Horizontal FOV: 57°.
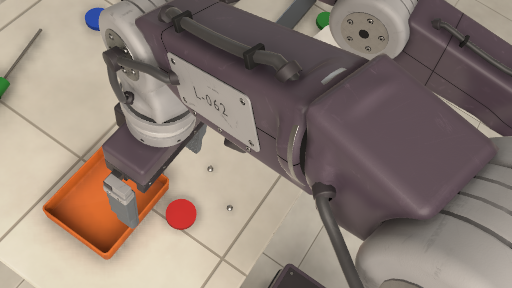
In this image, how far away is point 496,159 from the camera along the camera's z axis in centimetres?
19.7

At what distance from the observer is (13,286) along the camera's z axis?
1426mm

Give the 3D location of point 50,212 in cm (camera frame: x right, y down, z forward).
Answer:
(-33.3, 11.1, 77.1)

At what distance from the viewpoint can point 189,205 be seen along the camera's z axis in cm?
81.1

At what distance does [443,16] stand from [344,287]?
126.1 centimetres

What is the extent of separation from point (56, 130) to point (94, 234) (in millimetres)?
206

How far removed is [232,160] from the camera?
87.4cm

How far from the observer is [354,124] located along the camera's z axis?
0.644 feet

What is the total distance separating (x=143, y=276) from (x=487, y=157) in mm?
655

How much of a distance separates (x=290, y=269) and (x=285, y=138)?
118.8 centimetres

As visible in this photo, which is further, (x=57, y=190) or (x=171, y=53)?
(x=57, y=190)

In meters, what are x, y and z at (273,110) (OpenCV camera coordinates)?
(0.008, -0.016, 0.225)

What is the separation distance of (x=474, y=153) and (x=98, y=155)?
2.335ft

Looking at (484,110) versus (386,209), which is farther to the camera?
(484,110)

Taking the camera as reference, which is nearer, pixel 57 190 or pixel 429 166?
pixel 429 166

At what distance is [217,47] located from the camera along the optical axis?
25.5 centimetres

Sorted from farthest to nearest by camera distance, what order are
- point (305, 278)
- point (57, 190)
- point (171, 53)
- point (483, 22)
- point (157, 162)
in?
1. point (483, 22)
2. point (305, 278)
3. point (57, 190)
4. point (157, 162)
5. point (171, 53)

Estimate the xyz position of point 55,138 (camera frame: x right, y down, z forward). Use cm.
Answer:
(-35.1, -1.0, 83.4)

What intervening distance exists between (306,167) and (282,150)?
0.02 m

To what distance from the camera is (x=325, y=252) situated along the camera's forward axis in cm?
164.4

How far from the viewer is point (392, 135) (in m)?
0.20

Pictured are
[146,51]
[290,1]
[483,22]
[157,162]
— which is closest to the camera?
[146,51]

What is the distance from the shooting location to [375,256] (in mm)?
191
